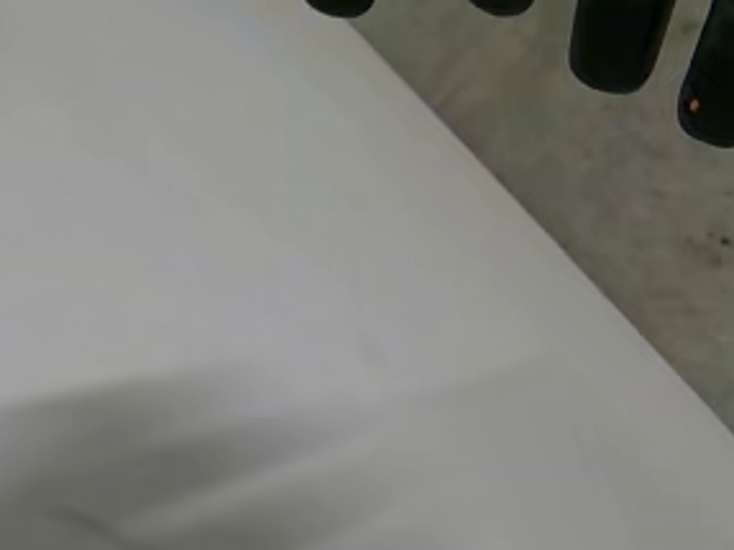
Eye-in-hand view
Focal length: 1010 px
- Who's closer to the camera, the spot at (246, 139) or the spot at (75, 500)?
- The spot at (75, 500).
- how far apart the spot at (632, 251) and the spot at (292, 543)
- Roughly 46.9 cm.
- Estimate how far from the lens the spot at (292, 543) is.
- Roughly 25.7 cm.
